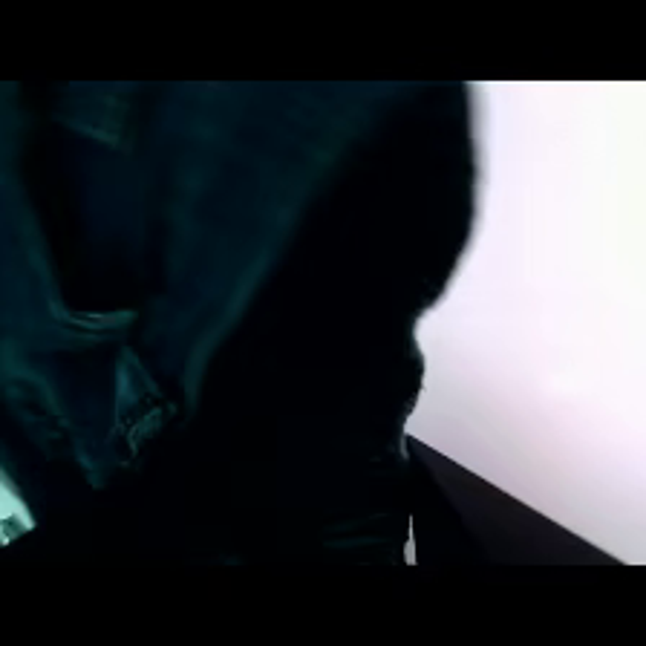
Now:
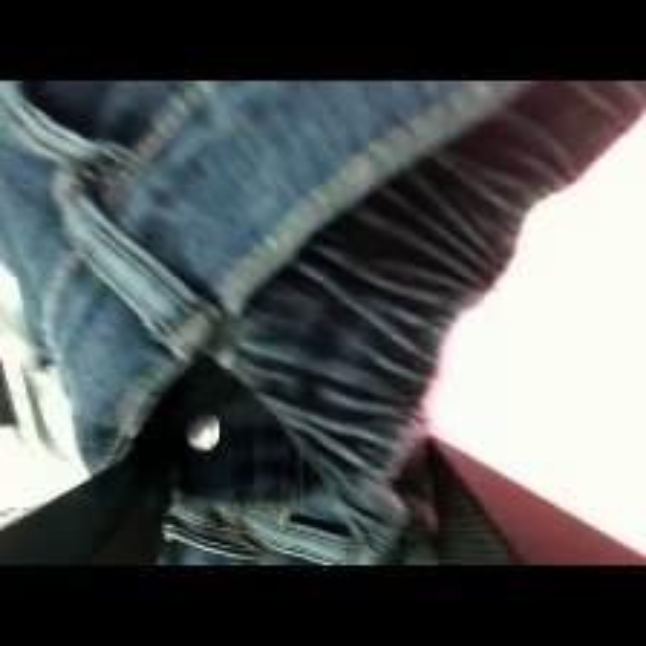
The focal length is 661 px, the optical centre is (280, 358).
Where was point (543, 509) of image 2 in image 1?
on the gripper
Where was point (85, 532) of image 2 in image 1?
on the gripper
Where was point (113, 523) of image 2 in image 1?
on the gripper
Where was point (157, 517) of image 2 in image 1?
on the gripper
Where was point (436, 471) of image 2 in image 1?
on the gripper
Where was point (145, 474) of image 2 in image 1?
on the gripper
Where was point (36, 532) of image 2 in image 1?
on the gripper
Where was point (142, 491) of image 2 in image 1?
on the gripper
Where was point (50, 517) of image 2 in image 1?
on the gripper
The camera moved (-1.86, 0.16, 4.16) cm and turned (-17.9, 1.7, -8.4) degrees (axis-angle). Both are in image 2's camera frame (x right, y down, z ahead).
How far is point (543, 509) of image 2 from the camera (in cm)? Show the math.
Same point in image 1: it moves with the camera, so can't triangulate
Estimated depth ≈ 12.1 cm
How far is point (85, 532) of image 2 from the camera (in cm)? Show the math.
Same point in image 1: it moves with the camera, so can't triangulate
Estimated depth ≈ 11.3 cm
